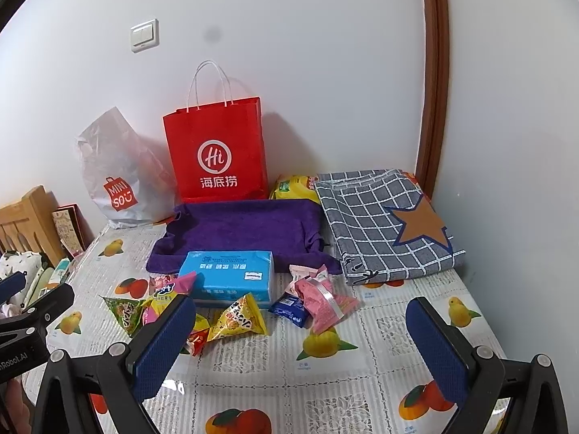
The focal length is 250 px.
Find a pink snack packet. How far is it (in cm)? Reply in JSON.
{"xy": [326, 307], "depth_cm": 33.8}
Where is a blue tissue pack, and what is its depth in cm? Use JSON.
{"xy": [227, 275], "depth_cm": 36.7}
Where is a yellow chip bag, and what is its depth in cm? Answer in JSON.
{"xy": [243, 317], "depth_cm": 32.1}
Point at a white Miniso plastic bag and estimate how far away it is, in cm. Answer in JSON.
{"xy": [129, 183], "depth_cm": 50.3}
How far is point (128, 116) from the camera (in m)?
0.55
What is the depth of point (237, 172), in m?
0.56
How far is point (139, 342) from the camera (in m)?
0.07
